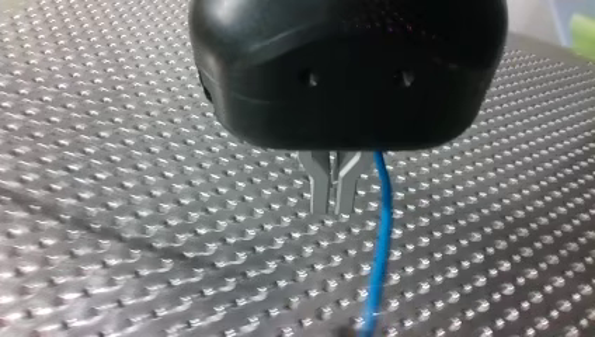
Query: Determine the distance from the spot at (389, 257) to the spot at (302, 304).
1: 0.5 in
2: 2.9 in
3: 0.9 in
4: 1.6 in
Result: 2
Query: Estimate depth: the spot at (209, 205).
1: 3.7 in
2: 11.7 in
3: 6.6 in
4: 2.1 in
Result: 2
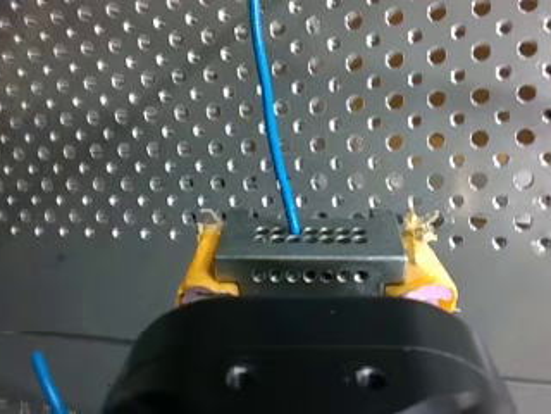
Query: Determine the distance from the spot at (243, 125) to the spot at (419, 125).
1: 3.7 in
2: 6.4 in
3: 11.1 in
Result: 1
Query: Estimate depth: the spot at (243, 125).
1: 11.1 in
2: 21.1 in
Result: 1
